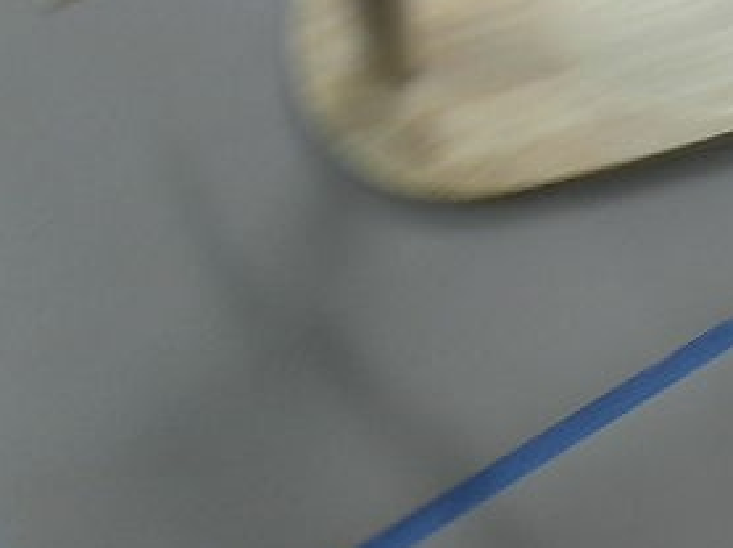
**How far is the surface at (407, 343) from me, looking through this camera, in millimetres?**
438 mm

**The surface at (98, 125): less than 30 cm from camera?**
No

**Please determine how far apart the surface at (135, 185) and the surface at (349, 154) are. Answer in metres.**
0.079 m

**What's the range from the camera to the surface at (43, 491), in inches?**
17.3 in

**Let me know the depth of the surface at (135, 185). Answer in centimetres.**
46.8 cm

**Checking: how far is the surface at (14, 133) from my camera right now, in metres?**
0.480 m

